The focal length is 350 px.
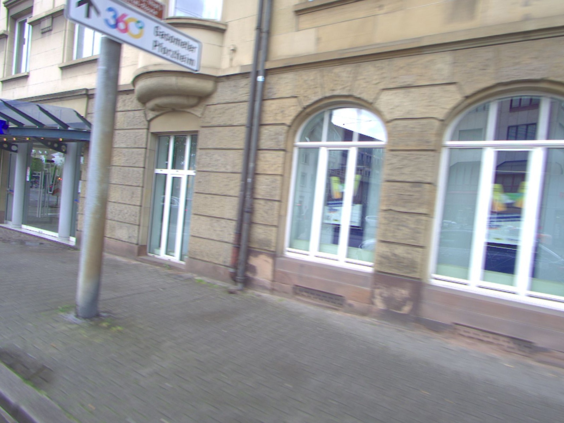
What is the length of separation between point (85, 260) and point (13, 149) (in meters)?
7.09

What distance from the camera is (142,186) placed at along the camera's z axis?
23.8 feet

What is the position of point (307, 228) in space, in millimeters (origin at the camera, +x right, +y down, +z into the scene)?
(439, 278, 5842)

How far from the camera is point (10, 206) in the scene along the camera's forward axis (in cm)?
1147

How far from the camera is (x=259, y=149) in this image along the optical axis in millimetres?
5665

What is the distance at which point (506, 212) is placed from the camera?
4.27 metres

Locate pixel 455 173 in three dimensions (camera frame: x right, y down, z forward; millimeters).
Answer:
(2335, -496, 4641)

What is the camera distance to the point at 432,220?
167 inches

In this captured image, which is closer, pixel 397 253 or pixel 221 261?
pixel 397 253

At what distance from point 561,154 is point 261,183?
3940mm

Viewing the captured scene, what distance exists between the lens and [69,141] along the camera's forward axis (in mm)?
8567

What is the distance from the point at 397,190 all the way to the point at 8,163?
1232 cm

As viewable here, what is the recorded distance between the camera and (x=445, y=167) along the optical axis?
435 centimetres

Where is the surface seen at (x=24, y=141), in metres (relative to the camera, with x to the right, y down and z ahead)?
(-7.08, -1.84, 9.81)

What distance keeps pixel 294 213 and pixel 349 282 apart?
1.46 metres

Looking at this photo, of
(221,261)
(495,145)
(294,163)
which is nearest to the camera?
(495,145)

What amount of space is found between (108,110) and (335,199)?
334cm

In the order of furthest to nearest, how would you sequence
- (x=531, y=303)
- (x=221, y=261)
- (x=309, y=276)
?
(x=221, y=261), (x=309, y=276), (x=531, y=303)

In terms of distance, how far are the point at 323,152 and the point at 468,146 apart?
6.46ft

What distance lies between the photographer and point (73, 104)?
28.5ft

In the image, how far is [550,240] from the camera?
4054 millimetres

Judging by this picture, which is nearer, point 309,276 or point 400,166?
point 400,166

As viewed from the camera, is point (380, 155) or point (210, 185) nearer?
point (380, 155)
